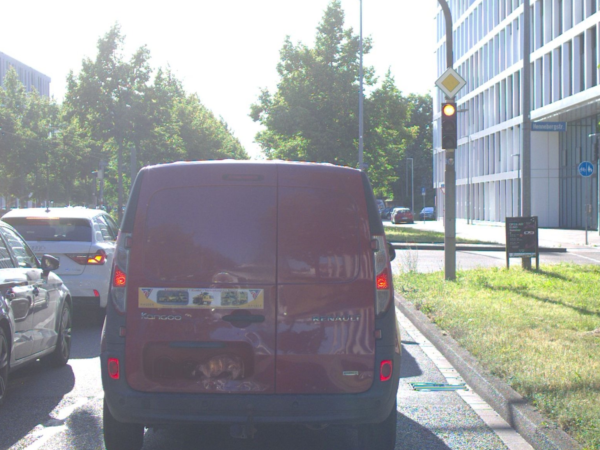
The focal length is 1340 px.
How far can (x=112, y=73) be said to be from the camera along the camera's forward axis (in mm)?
67673

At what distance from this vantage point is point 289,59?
69626mm

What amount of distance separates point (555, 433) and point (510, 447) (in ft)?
1.09

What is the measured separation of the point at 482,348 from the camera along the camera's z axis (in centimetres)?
1300

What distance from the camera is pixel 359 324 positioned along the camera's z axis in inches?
296

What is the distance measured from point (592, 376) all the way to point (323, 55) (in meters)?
57.9

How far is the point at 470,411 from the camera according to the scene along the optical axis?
10208mm

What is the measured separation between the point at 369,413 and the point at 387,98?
5936 centimetres

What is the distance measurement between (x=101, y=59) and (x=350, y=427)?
208 ft

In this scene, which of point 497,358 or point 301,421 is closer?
point 301,421

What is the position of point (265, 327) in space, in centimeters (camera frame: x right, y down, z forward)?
(-19, 57, 745)

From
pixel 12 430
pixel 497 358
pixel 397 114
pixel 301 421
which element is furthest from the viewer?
pixel 397 114

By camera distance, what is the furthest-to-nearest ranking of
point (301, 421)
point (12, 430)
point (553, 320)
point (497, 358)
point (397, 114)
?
point (397, 114), point (553, 320), point (497, 358), point (12, 430), point (301, 421)

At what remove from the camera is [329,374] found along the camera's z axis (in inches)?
295

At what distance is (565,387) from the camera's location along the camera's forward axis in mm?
10149

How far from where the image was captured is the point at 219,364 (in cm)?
754

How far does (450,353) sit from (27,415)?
18.3ft

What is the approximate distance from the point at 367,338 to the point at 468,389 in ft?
13.8

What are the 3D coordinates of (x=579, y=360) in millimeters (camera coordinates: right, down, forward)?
(2496, 1198, 11901)

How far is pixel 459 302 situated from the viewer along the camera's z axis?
18.4 metres

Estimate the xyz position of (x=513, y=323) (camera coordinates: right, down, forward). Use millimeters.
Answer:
(2444, 1118, 15264)

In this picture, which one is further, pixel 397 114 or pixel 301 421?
pixel 397 114

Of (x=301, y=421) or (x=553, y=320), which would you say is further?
(x=553, y=320)
